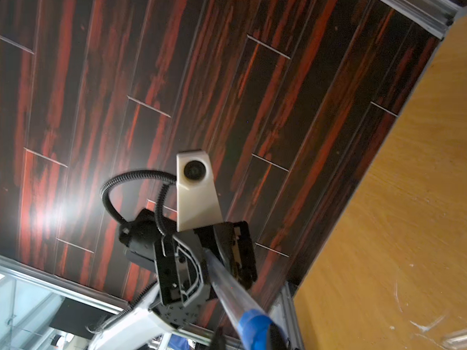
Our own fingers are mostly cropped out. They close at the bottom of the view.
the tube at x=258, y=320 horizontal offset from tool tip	0.3in to the right
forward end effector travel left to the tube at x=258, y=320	0.2in
